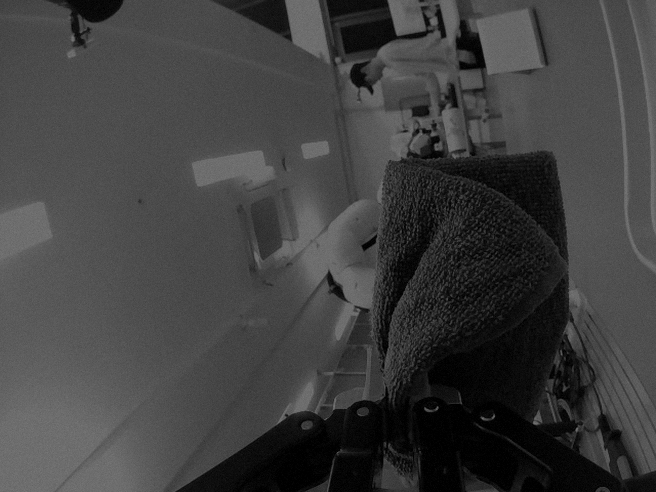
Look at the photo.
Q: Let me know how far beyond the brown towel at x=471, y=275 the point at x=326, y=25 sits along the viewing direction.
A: The depth of the point at x=326, y=25 minus the depth of the brown towel at x=471, y=275 comes out to 17.8 feet.
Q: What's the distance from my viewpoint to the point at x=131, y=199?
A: Along the camera's viewing axis, the point at x=131, y=199 is 6.6 feet out.
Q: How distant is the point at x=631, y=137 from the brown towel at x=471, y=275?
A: The vector from the brown towel at x=471, y=275 to the point at x=631, y=137 has a length of 1.0 feet.
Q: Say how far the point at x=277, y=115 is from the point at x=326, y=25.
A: The straight-line distance between the point at x=277, y=115 and the point at x=326, y=25 is 9.8 feet.
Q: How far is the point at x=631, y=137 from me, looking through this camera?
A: From where the picture was taken, the point at x=631, y=137 is about 0.8 feet away.
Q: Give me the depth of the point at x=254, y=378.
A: The distance between the lens and the point at x=254, y=378 is 9.9 feet.
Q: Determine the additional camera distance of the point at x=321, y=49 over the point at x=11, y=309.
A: The depth of the point at x=321, y=49 exceeds that of the point at x=11, y=309 by 14.1 feet.
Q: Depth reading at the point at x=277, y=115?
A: Measured from the camera, the point at x=277, y=115 is 12.7 feet away.
